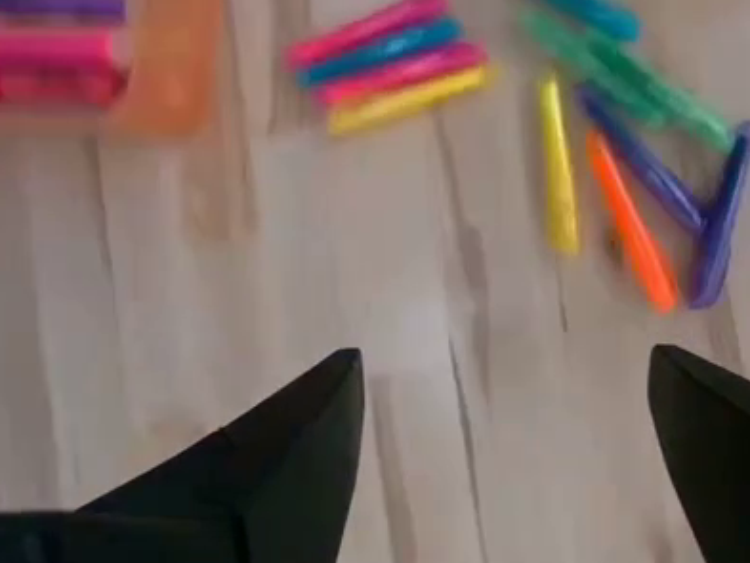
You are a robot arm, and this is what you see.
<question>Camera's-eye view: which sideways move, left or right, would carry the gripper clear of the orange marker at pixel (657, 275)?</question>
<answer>left</answer>
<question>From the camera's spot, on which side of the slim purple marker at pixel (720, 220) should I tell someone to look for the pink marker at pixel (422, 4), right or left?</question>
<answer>left</answer>
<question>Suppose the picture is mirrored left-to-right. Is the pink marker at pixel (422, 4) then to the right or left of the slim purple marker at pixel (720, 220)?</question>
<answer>right</answer>
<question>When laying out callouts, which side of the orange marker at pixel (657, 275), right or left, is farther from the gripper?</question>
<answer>right</answer>
